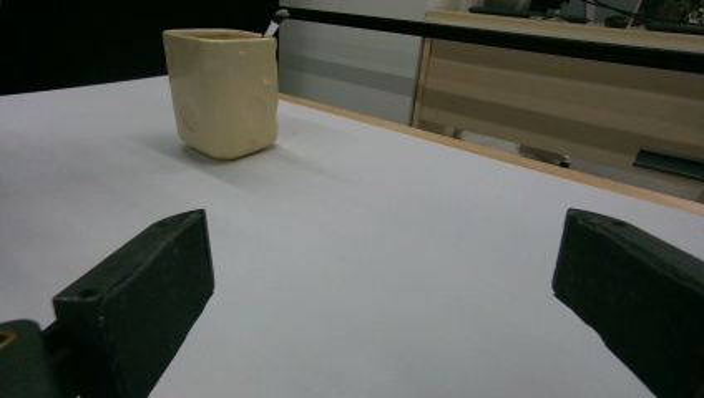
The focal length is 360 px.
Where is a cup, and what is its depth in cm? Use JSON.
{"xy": [221, 60], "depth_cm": 30.0}
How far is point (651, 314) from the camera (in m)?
0.066
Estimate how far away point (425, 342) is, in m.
0.181
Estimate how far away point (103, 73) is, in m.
0.955
